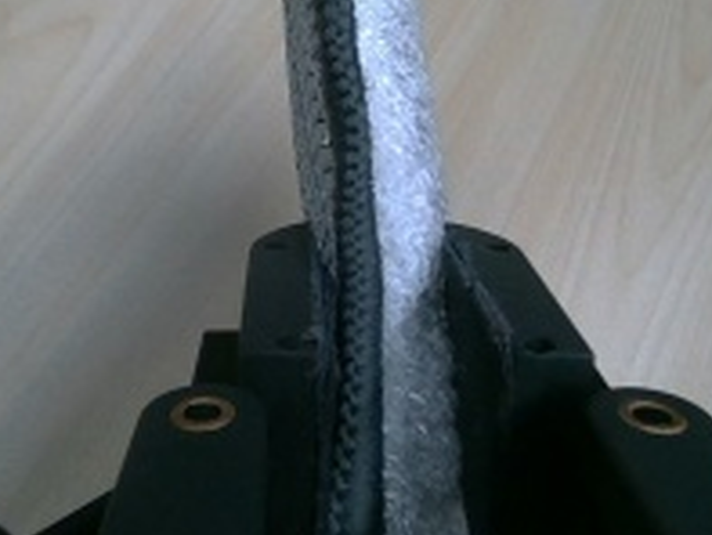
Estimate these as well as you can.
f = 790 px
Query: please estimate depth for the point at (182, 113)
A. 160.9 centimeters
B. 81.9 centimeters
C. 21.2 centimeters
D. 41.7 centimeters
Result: C.
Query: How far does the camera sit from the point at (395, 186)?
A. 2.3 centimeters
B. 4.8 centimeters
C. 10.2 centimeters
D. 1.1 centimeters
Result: C.
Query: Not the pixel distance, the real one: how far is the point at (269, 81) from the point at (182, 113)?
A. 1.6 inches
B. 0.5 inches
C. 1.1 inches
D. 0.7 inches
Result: C.
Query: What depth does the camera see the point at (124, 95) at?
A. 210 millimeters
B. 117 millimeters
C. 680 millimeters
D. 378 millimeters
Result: A.
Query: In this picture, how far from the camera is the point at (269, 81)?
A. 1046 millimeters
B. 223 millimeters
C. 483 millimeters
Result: B.
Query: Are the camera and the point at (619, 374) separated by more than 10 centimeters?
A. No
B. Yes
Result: B.
